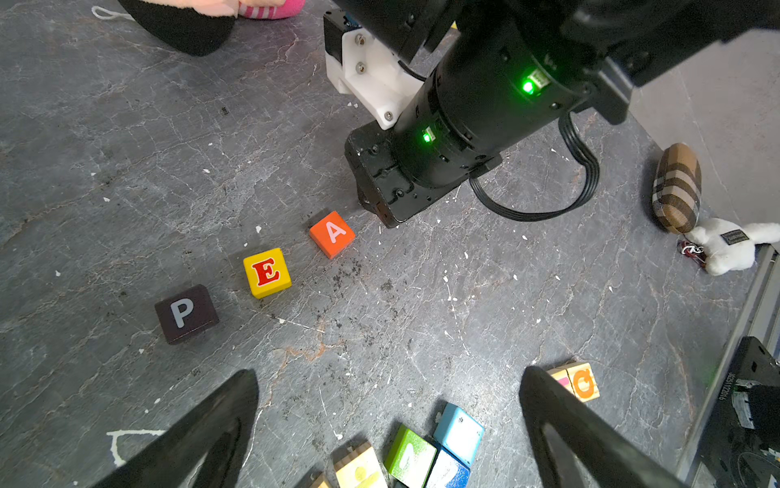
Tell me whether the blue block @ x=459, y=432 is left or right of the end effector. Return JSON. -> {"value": "right"}
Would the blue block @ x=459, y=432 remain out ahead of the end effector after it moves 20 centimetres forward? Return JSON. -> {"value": false}
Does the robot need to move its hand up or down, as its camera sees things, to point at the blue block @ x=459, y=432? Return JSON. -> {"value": "down"}
